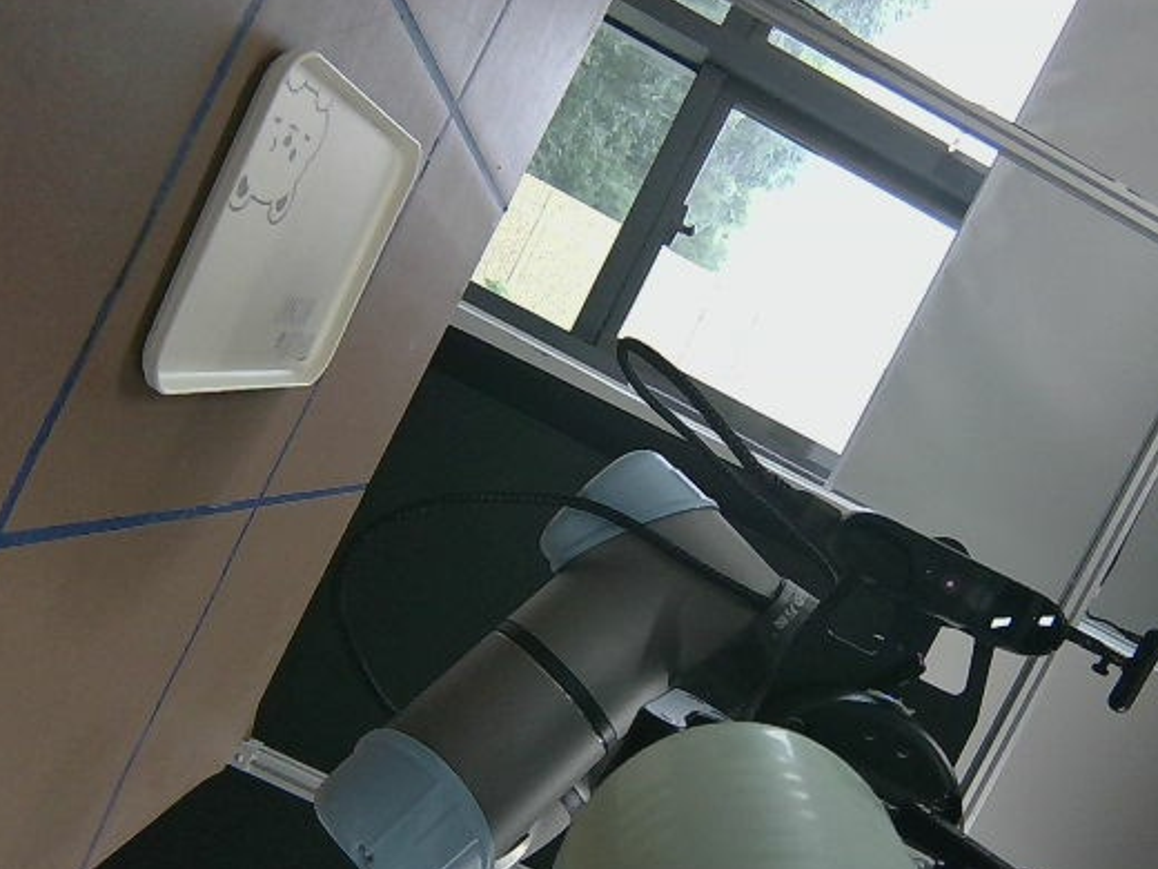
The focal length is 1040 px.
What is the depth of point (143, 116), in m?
0.490
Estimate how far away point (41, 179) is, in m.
0.440
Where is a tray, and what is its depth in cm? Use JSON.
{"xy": [310, 190], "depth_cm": 71.2}
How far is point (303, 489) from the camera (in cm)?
106.1
